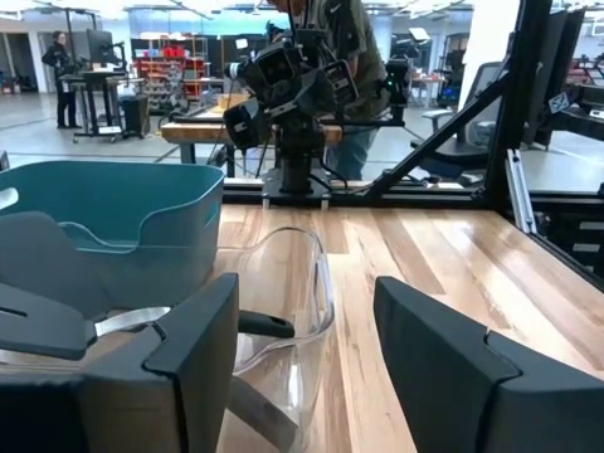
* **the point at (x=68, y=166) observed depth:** 53 centimeters
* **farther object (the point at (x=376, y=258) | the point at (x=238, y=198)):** The point at (x=238, y=198)
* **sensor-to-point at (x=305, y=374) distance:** 32 centimeters
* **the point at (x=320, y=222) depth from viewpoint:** 63 centimeters
